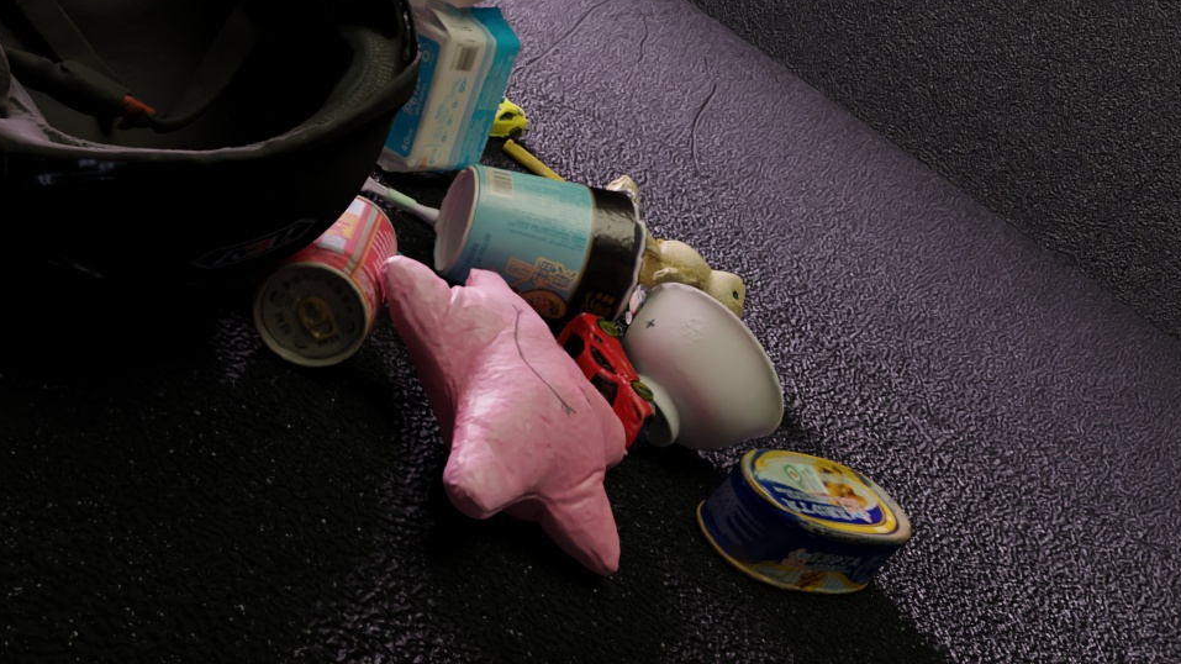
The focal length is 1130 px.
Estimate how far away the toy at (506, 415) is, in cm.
60.4
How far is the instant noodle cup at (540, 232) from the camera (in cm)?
77.5
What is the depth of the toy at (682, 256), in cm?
92.6
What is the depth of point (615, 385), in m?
0.68
